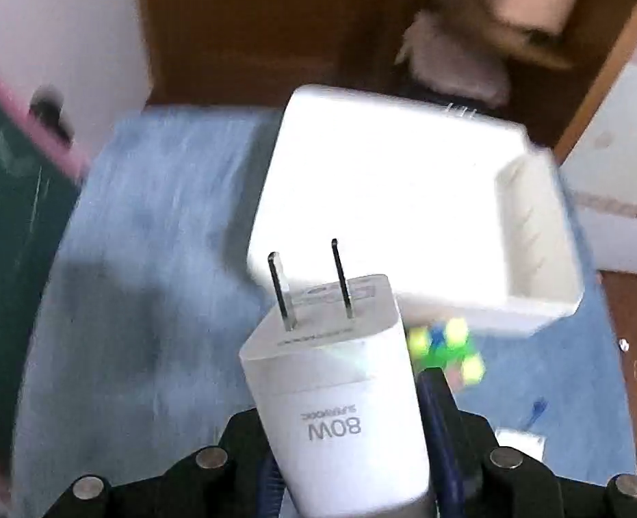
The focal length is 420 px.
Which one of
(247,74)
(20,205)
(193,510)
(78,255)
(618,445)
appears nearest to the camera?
(193,510)

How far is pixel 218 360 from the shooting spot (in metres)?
0.379

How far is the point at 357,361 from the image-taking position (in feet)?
0.234

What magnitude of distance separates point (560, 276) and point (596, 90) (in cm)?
53.9

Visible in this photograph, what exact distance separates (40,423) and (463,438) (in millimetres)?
415

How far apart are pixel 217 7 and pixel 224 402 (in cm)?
130.2

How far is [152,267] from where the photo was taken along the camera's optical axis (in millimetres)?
425

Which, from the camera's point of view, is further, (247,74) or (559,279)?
(247,74)

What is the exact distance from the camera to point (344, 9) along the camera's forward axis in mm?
1186

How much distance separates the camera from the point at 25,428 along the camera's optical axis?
0.323 meters

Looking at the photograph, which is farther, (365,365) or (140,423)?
(140,423)

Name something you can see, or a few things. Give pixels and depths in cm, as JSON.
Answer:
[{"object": "blue-covered counter", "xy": [150, 238], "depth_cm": 44.3}, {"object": "multicoloured puzzle cube", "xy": [448, 351], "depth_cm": 34.1}, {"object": "white rectangular plastic bin", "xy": [410, 211], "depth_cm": 48.3}]

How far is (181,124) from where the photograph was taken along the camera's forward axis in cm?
54.1

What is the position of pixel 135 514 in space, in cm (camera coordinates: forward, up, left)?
(7.0, -5.2, 3.9)

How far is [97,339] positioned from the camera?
380 millimetres

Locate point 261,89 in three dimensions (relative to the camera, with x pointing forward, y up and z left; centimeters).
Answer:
(148.4, 63.5, 22.1)

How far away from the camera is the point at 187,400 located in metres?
0.357

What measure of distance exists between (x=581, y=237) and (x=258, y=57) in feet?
4.117
